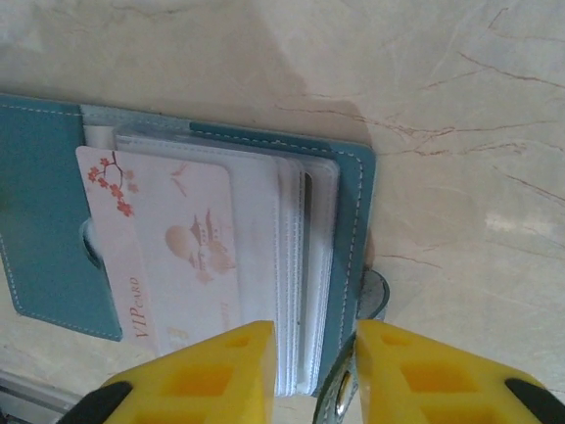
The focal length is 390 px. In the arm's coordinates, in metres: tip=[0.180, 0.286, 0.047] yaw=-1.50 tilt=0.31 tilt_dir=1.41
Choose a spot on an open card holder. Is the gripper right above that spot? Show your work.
Open card holder: pixel (39, 213)
Where the gripper would land: (342, 274)
Offset right in the picture ≈ -0.125 m
Offset up in the picture ≈ 0.003 m
Picture right, in the arm's axes = (cos(yaw), sin(yaw)) = (cos(-1.50), sin(-1.50)) = (0.071, -0.997)
Picture up, in the arm's axes = (-sin(yaw), cos(yaw)) = (0.997, 0.071)
Move = offset right × picture right + offset up × picture up = -0.125 × (0.071, -0.997) + 0.003 × (0.997, 0.071) = (-0.006, 0.125) m
Target = tip + move = (0.180, 0.286) + (-0.006, 0.125) = (0.174, 0.411) m
Length of the move = √((-0.006)² + 0.125²) = 0.125 m
Lined up (within 0.02 m)? 0.125 ≥ 0.02, so no
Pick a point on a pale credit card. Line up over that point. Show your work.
Pale credit card: pixel (186, 243)
Where the gripper would land: (342, 274)
Offset right in the picture ≈ -0.050 m
Offset up in the picture ≈ 0.006 m
Picture right, in the arm's axes = (cos(yaw), sin(yaw)) = (cos(-1.50), sin(-1.50)) = (0.071, -0.997)
Picture up, in the arm's axes = (-sin(yaw), cos(yaw)) = (0.997, 0.071)
Move = offset right × picture right + offset up × picture up = -0.050 × (0.071, -0.997) + 0.006 × (0.997, 0.071) = (0.002, 0.050) m
Target = tip + move = (0.180, 0.286) + (0.002, 0.050) = (0.182, 0.336) m
Length of the move = √(0.002² + 0.050²) = 0.050 m
Already lined up (within 0.02 m)? 0.050 ≥ 0.02, so no
